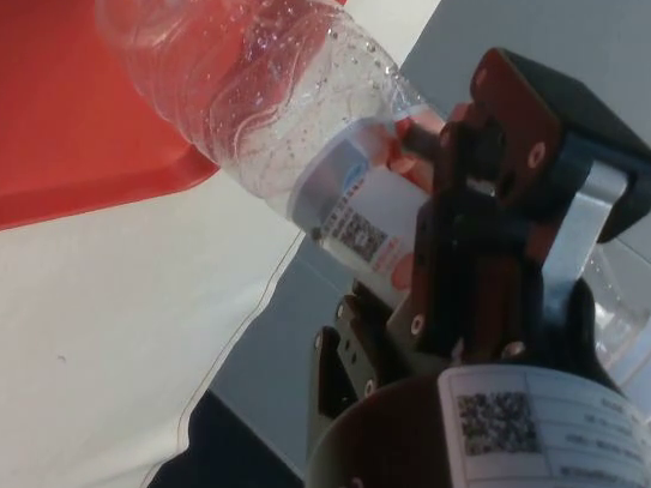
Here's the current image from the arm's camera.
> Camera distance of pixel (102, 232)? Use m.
0.432 m
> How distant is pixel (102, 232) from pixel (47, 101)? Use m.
0.122 m
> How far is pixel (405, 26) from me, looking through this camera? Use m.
0.581 m
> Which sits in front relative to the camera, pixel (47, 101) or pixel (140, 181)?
pixel (47, 101)
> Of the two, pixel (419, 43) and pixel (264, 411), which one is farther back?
pixel (264, 411)
